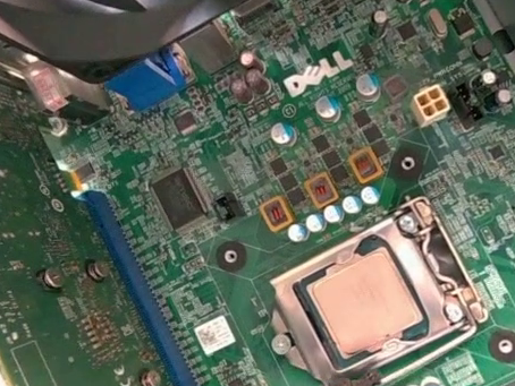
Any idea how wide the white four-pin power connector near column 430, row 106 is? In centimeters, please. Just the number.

1.2

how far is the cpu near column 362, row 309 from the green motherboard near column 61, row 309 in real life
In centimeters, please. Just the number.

9.5

